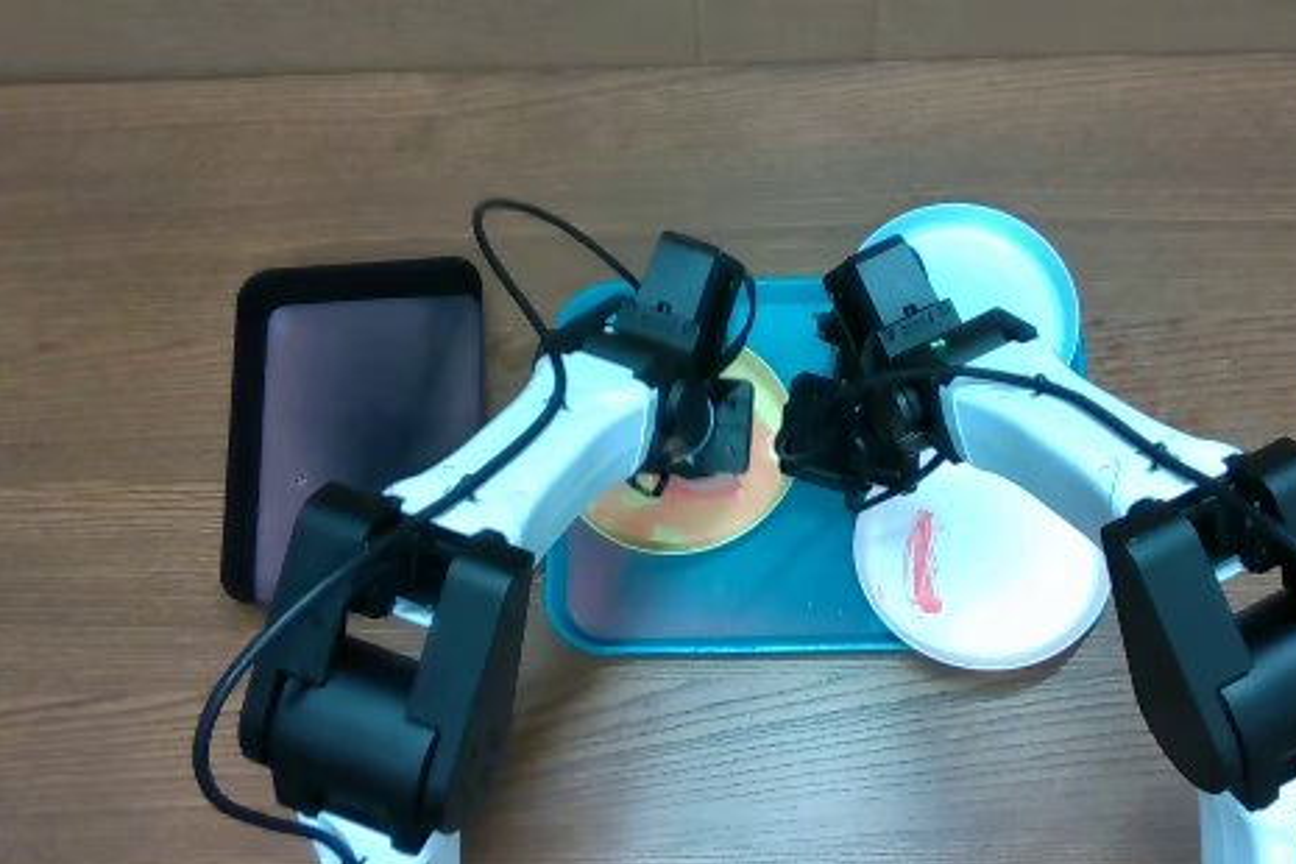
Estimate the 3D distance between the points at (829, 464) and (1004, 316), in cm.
18.4
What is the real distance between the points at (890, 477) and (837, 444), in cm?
5.1
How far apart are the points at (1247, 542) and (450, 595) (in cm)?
33.7
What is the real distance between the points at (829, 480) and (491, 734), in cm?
39.0
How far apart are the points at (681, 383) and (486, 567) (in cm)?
22.5
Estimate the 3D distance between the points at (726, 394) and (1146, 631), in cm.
39.6
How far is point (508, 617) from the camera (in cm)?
49.3
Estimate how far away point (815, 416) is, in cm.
85.4
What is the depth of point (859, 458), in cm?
83.8
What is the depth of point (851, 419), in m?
0.826
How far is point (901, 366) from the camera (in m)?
0.713
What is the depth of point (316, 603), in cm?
49.5
